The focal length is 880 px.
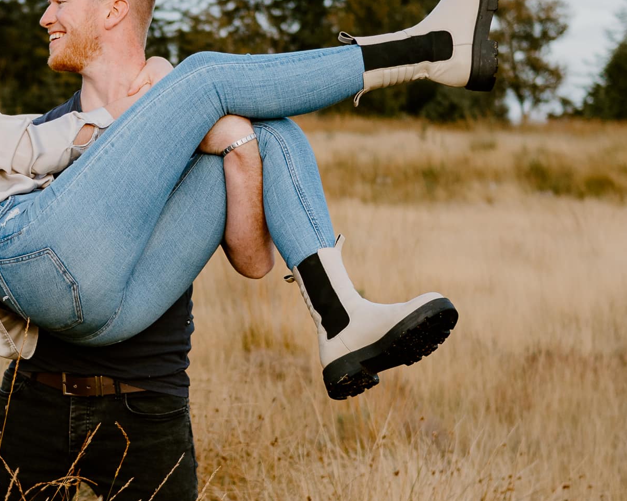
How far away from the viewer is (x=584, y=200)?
12.9 metres

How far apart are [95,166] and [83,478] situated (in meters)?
0.84

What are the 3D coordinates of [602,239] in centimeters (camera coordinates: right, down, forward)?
(311, -13, 988)

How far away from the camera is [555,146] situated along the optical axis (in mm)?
15395

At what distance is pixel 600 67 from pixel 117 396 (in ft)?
149

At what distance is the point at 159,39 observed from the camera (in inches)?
1189

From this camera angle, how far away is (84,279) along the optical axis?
1992 millimetres

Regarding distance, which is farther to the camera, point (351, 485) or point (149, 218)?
point (351, 485)

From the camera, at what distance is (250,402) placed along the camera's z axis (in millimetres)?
4117

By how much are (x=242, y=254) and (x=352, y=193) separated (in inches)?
443

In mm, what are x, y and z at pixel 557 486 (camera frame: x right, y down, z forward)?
(1018, 989, 3896)

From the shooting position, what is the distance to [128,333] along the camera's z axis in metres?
2.14

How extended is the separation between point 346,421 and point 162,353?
2.28 meters

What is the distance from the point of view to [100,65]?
2.60 m

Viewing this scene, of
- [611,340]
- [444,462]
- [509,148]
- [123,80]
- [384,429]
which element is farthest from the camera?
[509,148]

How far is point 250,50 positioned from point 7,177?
26.9 metres

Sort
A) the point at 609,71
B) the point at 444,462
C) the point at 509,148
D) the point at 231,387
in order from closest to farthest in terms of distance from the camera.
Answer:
1. the point at 444,462
2. the point at 231,387
3. the point at 509,148
4. the point at 609,71

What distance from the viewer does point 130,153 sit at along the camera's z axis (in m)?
2.03

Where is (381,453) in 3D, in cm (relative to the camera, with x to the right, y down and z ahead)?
(24, 71, 319)

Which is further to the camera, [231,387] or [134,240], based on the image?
[231,387]

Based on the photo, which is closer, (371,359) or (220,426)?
(371,359)

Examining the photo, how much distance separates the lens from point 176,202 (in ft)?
7.26

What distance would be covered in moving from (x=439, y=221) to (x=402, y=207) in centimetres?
144
